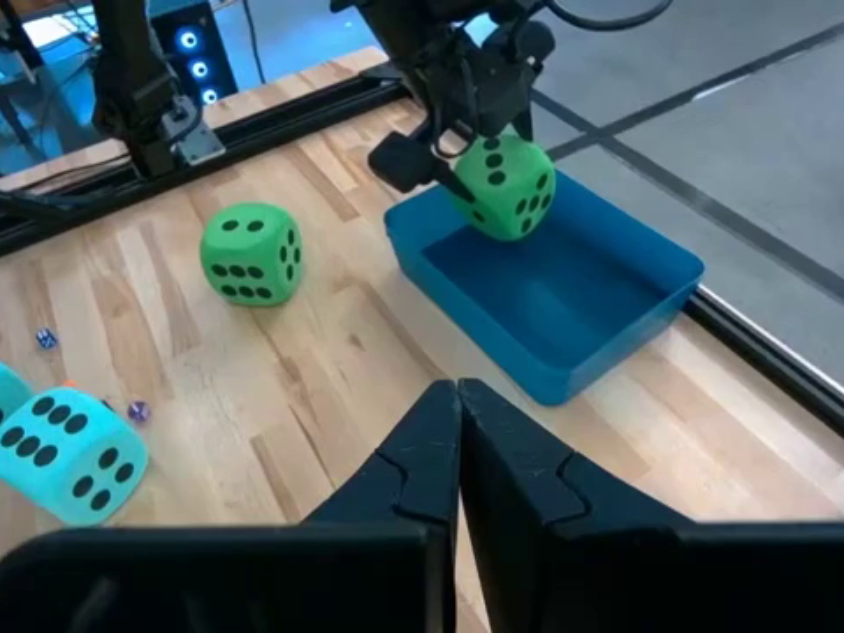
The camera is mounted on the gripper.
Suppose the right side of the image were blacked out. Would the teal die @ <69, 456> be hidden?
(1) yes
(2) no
2
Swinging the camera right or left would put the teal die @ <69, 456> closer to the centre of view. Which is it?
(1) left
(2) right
1
